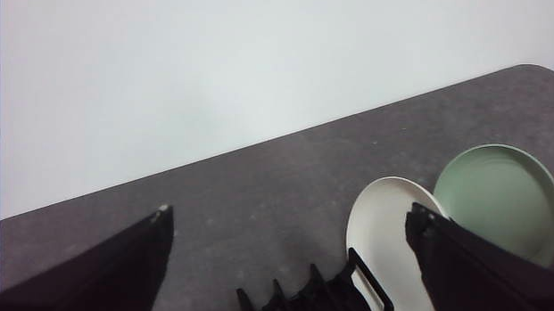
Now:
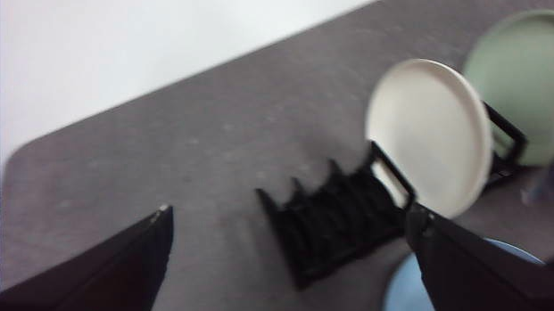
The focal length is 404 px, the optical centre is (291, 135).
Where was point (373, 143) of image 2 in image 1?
[351, 250]
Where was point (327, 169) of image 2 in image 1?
[307, 274]
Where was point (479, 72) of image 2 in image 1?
[447, 192]
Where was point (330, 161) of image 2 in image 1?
[310, 265]
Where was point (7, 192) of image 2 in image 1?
out of view
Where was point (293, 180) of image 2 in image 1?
[273, 282]
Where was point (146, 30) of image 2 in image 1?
[144, 123]
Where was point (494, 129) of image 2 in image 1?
hidden
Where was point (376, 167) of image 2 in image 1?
[354, 275]
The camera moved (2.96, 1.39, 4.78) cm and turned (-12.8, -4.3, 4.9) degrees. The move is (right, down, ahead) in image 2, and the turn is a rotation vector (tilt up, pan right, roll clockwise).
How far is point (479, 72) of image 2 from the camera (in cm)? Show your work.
Match in image 1: (447, 192)
Lens distortion: small
Corrected for the turn = (447, 192) rotated by (12.8, 4.3, -4.9) degrees = (483, 86)
Disparity in y = 86 - 72 = 14 px
Pixels from centre = 86 - 135 = -49 px
Depth = (focal length * move down - pixels from centre * move ahead) / disparity = (404 * 1.39 - (-49) * 4.78) / 14 = (561.56 - (-234.22)) / 14 = 795.78 / 14 = 56.8 cm
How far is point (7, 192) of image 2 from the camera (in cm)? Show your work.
Match in image 1: out of view, so can't triangulate
Estimated depth ~ 75.2 cm
